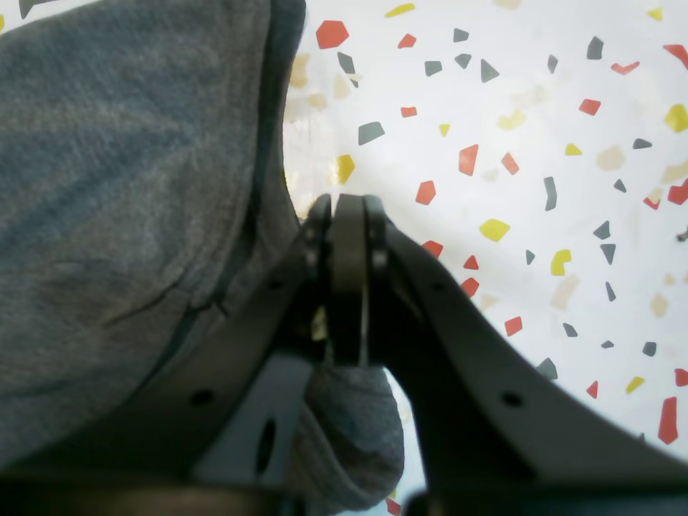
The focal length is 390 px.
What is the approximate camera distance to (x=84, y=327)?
0.476ft

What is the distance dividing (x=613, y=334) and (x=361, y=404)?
123 millimetres

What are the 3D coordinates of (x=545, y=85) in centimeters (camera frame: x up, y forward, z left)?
(7.7, 17.4, -9.0)

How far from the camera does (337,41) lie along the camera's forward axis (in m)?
0.17

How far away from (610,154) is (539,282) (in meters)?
0.07

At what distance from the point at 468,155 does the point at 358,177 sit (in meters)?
0.05

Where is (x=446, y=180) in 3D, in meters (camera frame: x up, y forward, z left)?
(0.034, 0.174, -0.046)

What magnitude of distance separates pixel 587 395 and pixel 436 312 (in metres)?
0.15

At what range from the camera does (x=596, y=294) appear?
0.575ft

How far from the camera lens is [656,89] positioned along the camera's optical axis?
0.571 ft

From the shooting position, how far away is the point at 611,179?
17.5cm

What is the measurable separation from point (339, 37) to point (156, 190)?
0.10 meters

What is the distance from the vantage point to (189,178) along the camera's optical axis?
15.8 cm

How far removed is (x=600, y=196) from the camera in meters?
0.17

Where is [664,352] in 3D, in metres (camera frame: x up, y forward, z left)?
(-0.044, 0.176, -0.148)

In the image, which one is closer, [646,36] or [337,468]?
[337,468]

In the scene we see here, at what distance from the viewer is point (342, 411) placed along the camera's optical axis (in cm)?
14.3

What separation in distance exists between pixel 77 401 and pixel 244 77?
138mm

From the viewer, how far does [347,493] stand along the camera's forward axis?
0.466 ft

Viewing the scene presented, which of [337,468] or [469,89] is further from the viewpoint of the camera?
[469,89]

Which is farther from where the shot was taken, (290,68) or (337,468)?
(290,68)
